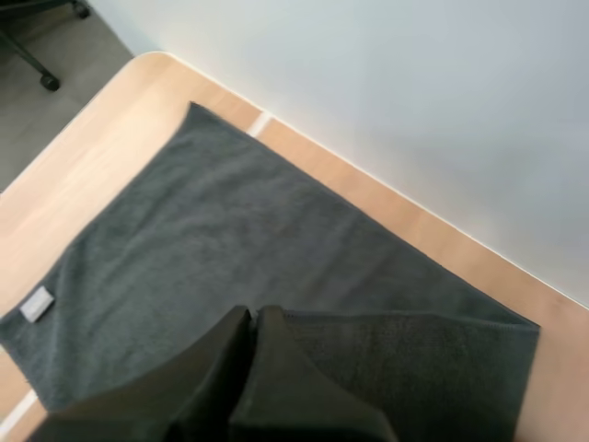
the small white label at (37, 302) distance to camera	37.9 centimeters.
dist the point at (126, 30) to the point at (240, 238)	37.3 centimeters.
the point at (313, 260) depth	34.1 centimeters.
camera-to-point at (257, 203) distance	37.0 centimeters.
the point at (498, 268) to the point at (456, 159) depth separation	7.7 centimeters.
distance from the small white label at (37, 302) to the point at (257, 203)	25.9 centimeters.
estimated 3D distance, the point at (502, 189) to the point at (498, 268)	11.5 centimeters.
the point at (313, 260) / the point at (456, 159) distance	15.8 centimeters.
